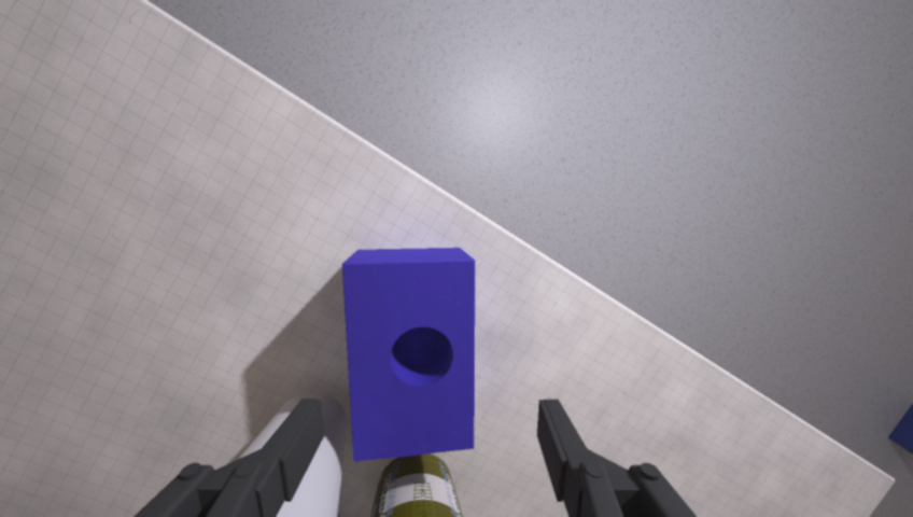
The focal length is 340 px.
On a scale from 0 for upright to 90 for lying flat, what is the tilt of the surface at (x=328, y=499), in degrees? 6
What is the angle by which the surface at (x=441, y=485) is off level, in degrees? 84
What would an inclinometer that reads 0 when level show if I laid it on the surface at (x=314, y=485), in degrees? 85
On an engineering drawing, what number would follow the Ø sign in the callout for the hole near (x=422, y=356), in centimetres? 3.5
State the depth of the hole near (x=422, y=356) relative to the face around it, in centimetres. 2.5
